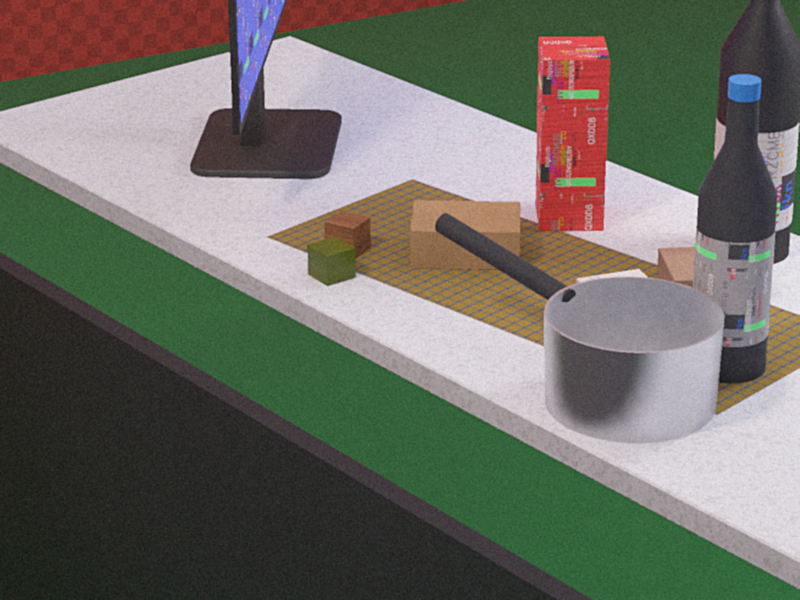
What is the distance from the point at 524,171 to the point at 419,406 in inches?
40.13

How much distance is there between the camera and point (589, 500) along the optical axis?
3427 millimetres

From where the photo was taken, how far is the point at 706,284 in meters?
2.204

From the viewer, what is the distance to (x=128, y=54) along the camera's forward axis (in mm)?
5284

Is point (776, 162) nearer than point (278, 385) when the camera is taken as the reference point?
Yes

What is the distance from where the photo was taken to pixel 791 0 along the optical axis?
567.6cm

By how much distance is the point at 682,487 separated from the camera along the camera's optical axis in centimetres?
205.0

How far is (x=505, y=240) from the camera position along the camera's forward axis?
8.098ft

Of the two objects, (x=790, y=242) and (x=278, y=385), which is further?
(x=278, y=385)

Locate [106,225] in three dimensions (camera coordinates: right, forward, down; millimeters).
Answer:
(-566, 4395, -144)

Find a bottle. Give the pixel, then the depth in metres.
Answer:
(738, 236), 2.169 metres

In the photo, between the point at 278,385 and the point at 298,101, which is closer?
the point at 298,101

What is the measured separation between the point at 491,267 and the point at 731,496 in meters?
0.532

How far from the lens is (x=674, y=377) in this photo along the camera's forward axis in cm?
210.1

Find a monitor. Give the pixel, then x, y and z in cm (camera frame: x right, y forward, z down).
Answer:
[265, 129], at (-16.8, 284.5, -21.3)

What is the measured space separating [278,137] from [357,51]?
253.4 cm

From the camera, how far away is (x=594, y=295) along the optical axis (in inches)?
87.98

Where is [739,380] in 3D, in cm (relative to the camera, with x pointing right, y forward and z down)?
(33.3, 223.4, 7.9)

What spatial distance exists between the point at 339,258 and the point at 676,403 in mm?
480
